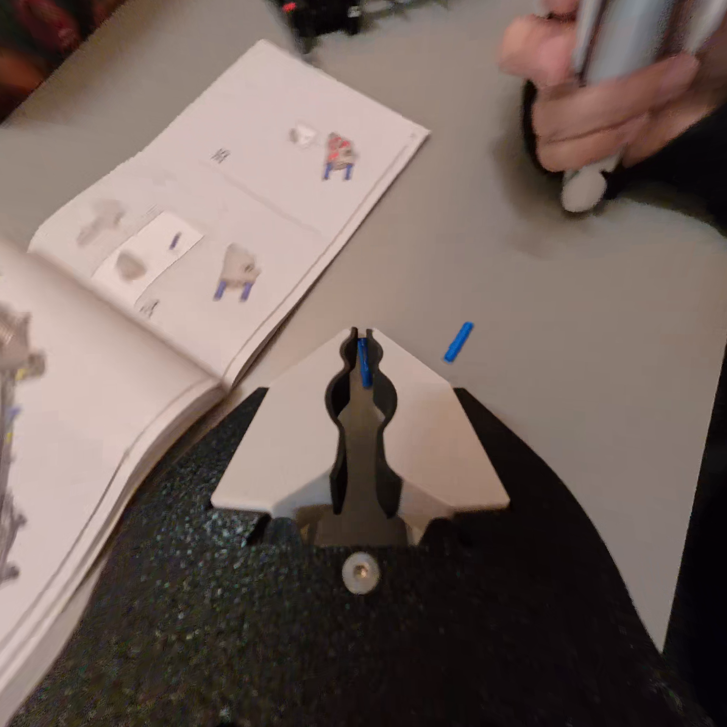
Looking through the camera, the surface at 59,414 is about 12 centimetres away.
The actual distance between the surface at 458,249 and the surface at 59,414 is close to 20 centimetres.
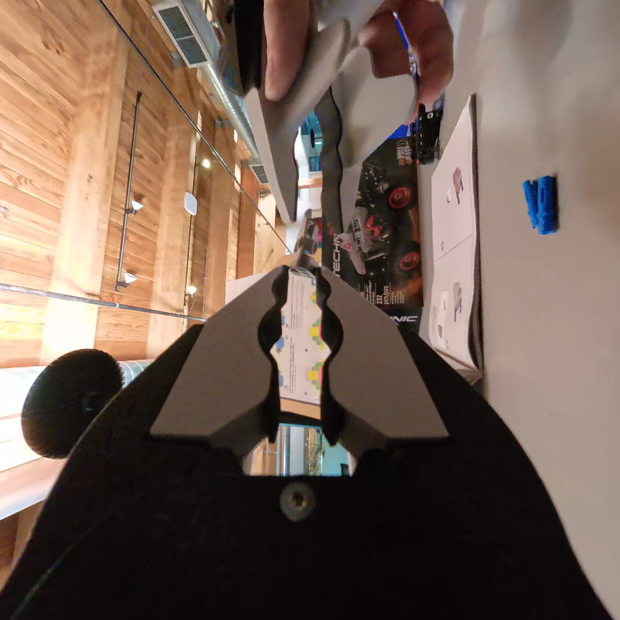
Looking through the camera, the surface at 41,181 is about 236 centimetres away.
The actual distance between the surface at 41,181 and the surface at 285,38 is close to 333 centimetres.
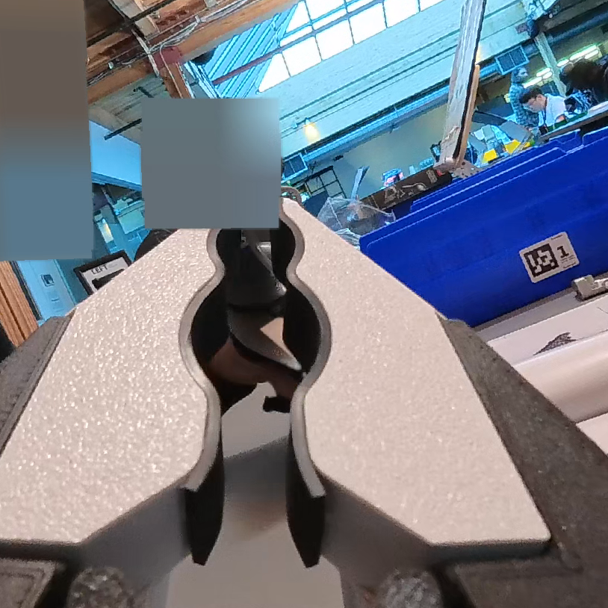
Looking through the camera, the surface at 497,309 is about 53 centimetres away.
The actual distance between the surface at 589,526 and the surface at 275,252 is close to 7 centimetres.
